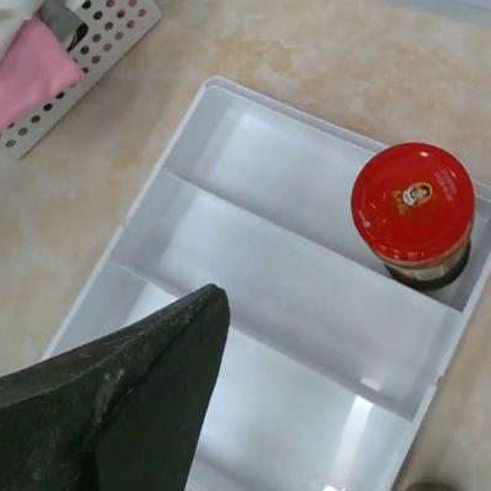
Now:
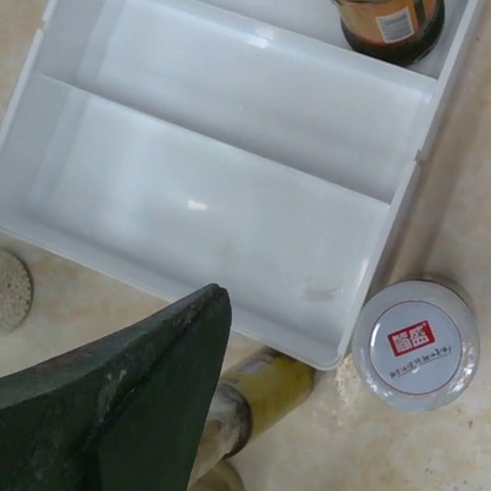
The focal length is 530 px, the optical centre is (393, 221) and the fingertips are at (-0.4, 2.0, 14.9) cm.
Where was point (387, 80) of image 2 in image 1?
[414, 298]
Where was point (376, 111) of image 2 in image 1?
[402, 325]
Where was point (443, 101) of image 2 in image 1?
[465, 327]
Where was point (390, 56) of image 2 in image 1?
[420, 287]
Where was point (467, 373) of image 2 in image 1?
out of view
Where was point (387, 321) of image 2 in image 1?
out of view
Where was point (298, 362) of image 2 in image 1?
out of view
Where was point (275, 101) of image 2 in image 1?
[311, 304]
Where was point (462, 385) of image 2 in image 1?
out of view
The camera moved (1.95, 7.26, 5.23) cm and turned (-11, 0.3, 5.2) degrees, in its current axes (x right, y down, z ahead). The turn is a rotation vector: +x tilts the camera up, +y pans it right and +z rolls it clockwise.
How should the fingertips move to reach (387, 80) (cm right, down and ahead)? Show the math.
In image 1: (414, 298)
Lens distortion: small
With the camera's turn undone = (414, 298) rotated by (11, -0.3, -5.2) degrees = (413, 194)
Disparity in y = 194 − 80 = 114 px
Pixels from centre = 194 − 221 = -27 px
Depth = (focal length × move down − pixels from centre × move ahead) / disparity = (530 × 7.26 − (-27) × 5.23) / 114 = (3847.8 − (-141.21)) / 114 = 3989.01 / 114 = 35.0 cm
Right of the camera = (x − centre x) × depth / focal length = (387 − 393) × 35.0 / 530 = -0.4 cm
Down from the camera = (y − centre y) × depth / focal length = (80 − 221) × 35.0 / 530 = -9.3 cm
Offset = (right, down, depth) − fingertips = (-0.4, -9.3, 35.0) − (-0.4, 2.0, 14.9) = (0.0, -11.3, 20.1) cm
Is that point where the fingertips would close? no
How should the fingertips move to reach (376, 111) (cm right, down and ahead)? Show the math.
In image 1: (402, 325)
Lens distortion: small
With the camera's turn undone = (402, 325) rotated by (11, -0.3, -5.2) degrees = (404, 221)
Disparity in y = 221 − 111 = 110 px
Pixels from centre = 221 − 221 = 0 px
Depth = (focal length × move down − pixels from centre × move ahead) / disparity = (530 × 7.26 − 0 × 5.23) / 110 = (3847.8 − 0) / 110 = 3847.8 / 110 = 35.0 cm
Right of the camera = (x − centre x) × depth / focal length = (376 − 393) × 35.0 / 530 = -1.1 cm
Down from the camera = (y − centre y) × depth / focal length = (111 − 221) × 35.0 / 530 = -7.3 cm
Offset = (right, down, depth) − fingertips = (-1.1, -7.3, 35.0) − (-0.4, 2.0, 14.9) = (-0.7, -9.3, 20.1) cm
Is that point where the fingertips would close? no
